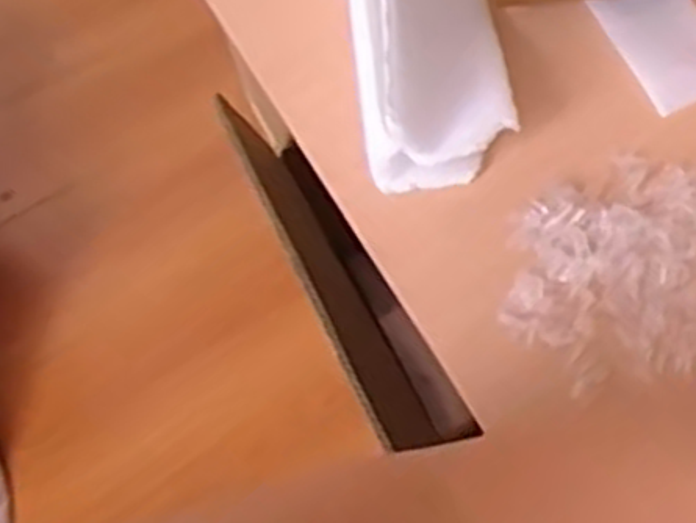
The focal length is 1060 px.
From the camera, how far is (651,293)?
0.491 metres

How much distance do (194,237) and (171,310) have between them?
102 mm

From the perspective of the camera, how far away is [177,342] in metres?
1.410

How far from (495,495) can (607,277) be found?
0.151 meters

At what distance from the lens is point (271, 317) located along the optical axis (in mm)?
1372

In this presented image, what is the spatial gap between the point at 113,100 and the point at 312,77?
105.0cm

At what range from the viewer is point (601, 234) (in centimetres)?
50.6

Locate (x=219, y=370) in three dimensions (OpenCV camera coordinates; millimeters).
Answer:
(-144, 127, 1386)

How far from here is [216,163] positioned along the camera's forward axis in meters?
1.487

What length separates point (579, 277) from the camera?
50.4 centimetres

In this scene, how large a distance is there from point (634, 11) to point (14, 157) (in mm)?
1186

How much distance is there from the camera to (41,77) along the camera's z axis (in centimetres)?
167.8

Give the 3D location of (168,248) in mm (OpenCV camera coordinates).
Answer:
(-220, -23, 1473)

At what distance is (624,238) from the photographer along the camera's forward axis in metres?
0.501

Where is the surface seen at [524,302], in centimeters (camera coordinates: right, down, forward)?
(8.6, 2.0, 51.0)

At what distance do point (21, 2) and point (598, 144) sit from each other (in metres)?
1.431

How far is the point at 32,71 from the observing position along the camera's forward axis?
1.689 m
